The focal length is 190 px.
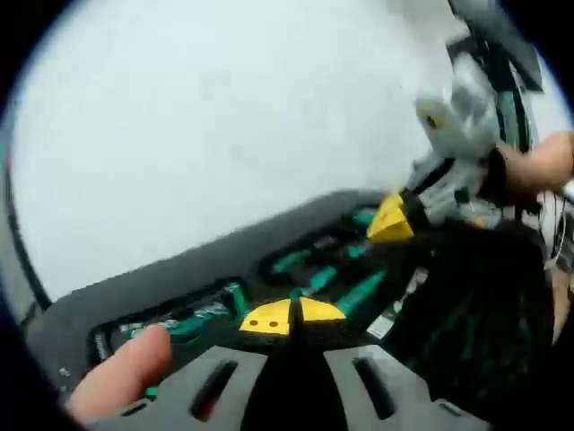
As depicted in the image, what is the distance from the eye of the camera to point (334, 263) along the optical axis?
0.230 meters

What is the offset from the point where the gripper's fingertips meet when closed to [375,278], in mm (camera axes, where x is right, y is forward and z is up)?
(95, 61, -20)

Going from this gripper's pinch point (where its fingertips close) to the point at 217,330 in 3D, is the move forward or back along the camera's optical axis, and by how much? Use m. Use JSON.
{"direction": "forward", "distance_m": 0.035}

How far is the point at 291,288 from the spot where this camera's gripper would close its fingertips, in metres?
0.089

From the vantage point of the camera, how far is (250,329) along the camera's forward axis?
0.240 ft

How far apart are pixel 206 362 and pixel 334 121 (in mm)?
733

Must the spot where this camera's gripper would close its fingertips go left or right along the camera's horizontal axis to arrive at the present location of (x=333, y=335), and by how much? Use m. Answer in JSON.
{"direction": "right", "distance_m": 0.021}

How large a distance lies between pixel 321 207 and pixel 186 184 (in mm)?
351

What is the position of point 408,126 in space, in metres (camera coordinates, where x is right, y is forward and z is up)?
(0.730, 0.920, 0.551)

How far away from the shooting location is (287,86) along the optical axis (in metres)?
0.505

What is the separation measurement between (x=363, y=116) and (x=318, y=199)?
468 mm

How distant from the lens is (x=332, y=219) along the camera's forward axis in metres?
0.379

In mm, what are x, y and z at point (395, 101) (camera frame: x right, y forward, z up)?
(599, 818, 650)

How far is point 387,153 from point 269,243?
794mm

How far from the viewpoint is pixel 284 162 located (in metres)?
0.562

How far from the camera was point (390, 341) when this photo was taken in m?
0.112

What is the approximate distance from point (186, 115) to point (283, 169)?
1.073 ft

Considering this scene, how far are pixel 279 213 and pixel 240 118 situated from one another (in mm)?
302

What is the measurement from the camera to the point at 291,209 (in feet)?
1.850

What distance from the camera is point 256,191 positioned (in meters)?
0.533

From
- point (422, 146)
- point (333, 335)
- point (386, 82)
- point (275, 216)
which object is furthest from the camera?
point (422, 146)

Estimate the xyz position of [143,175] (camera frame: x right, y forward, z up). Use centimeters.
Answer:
(-36.3, 35.8, 9.7)

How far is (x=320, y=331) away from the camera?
0.236 ft

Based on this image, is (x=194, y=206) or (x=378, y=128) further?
(x=378, y=128)

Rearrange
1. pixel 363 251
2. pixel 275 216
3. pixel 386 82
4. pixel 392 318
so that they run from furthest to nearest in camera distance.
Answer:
1. pixel 386 82
2. pixel 275 216
3. pixel 363 251
4. pixel 392 318

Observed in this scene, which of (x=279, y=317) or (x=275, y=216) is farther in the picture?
(x=275, y=216)

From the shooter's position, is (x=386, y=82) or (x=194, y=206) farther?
(x=386, y=82)
